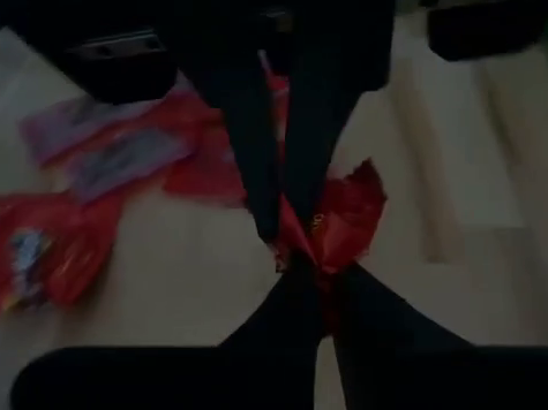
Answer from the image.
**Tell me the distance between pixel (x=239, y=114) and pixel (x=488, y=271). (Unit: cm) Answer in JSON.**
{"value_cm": 17.7}

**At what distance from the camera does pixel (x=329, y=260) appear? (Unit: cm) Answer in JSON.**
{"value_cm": 10.1}

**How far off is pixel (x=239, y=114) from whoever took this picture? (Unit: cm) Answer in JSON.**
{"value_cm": 11.2}

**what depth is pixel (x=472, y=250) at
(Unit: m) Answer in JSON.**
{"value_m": 0.216}

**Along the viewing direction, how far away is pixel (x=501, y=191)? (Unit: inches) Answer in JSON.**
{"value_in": 9.4}

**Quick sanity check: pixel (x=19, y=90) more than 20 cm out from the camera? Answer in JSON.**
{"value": true}

